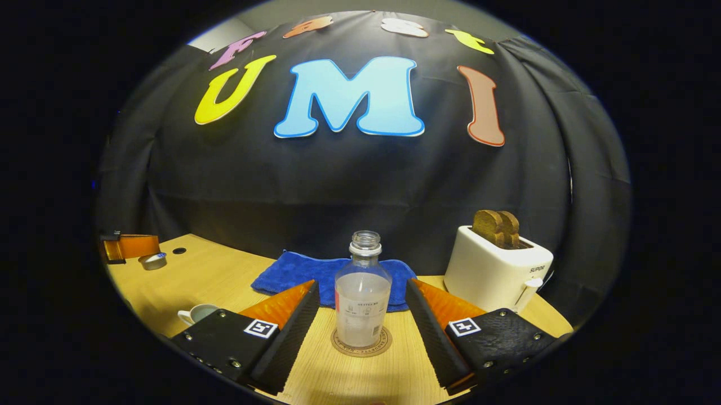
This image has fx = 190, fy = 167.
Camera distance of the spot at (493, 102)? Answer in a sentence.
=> The spot at (493, 102) lies at roughly 32.4 cm from the camera.
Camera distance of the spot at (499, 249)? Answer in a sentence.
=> The spot at (499, 249) lies at roughly 19.3 cm from the camera.
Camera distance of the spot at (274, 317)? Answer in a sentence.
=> The spot at (274, 317) lies at roughly 7.7 cm from the camera.
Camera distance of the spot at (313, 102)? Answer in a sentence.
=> The spot at (313, 102) lies at roughly 35.1 cm from the camera.
